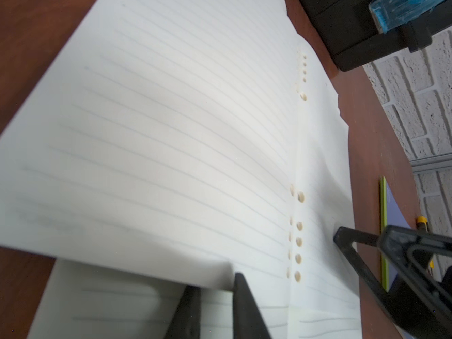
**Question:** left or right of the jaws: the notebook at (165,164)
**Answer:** Left, judging by the image.

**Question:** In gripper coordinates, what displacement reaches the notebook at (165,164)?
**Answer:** It's 2.3 cm left, 3.9 cm up and 2.3 cm forward.

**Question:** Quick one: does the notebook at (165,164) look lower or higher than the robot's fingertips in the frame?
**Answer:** The notebook at (165,164) is higher in the frame.

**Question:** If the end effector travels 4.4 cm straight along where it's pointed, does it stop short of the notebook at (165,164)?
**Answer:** Nope

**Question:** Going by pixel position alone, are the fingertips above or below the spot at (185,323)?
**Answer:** In the photo, the fingertips are above the spot at (185,323).

